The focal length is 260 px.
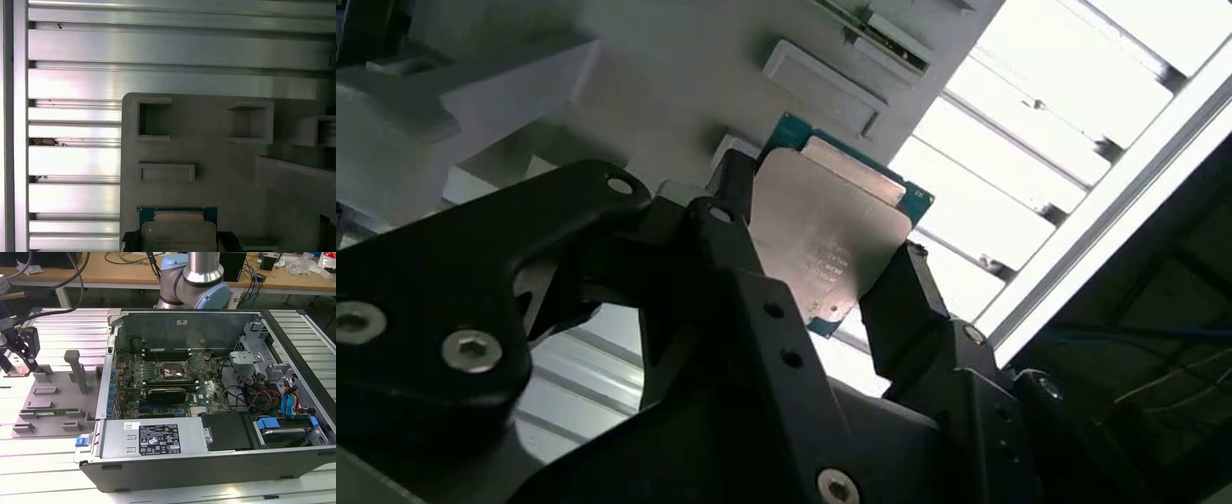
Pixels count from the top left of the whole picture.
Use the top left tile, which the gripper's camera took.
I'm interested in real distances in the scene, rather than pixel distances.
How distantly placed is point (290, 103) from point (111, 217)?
8.86 inches

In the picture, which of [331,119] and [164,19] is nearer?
[331,119]

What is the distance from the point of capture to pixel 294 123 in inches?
10.60

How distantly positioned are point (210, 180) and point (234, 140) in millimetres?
50

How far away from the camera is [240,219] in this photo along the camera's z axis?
0.27 meters

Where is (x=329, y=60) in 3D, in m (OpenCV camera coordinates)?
(0.173, -0.071, 0.285)

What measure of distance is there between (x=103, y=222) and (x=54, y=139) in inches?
4.02

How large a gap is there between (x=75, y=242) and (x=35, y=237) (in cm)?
4.2

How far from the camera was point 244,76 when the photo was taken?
0.916 feet

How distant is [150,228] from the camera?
0.14m

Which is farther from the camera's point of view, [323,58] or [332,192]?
[323,58]

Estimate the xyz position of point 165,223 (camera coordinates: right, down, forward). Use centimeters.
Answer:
(-0.1, 5.4, 13.9)

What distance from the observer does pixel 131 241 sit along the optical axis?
0.430ft

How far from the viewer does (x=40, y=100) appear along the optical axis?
267 mm

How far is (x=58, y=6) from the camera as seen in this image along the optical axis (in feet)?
0.88

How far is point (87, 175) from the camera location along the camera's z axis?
269 mm

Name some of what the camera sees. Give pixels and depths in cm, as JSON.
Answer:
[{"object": "raised block", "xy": [166, 172], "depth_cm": 25.7}]

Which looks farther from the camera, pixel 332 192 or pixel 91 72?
pixel 91 72
